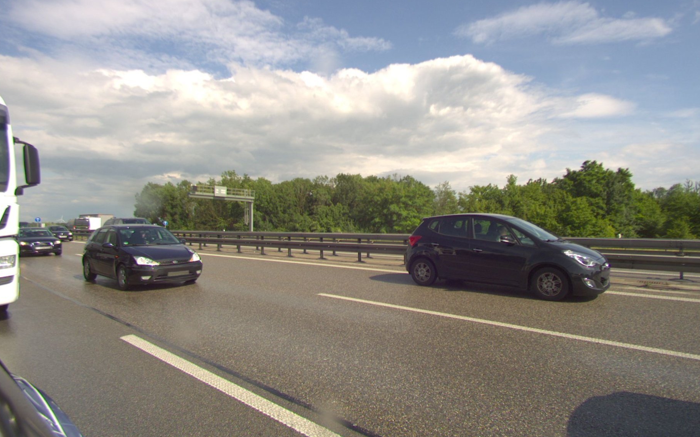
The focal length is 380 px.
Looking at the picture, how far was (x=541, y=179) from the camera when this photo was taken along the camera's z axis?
58439mm

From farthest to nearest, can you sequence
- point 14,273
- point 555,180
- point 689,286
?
point 555,180 > point 689,286 > point 14,273

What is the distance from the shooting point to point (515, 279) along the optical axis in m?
7.25

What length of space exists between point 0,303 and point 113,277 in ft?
9.58

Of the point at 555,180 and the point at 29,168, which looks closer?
the point at 29,168

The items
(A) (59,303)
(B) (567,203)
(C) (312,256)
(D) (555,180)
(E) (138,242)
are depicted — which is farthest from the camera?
(D) (555,180)

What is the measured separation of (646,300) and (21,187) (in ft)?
35.5

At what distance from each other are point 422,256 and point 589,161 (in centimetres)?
5426

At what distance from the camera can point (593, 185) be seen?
164ft

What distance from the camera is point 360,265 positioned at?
41.6ft

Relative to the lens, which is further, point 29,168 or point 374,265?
point 374,265

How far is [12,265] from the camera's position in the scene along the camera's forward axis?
19.9 feet

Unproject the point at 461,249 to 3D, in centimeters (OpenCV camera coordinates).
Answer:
(232, 64, 795)

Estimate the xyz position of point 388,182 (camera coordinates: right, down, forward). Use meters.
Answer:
(5.30, -4.93, 52.97)

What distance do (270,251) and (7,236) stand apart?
14814mm

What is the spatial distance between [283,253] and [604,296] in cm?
1480

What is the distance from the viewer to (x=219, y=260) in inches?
600

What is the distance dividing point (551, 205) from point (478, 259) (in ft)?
146

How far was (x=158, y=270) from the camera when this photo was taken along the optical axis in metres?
8.95

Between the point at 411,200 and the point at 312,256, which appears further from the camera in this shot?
the point at 411,200

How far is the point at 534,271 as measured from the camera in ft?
23.0

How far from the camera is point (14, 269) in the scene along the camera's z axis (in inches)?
242

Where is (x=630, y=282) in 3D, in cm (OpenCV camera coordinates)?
(656, 146, 894)
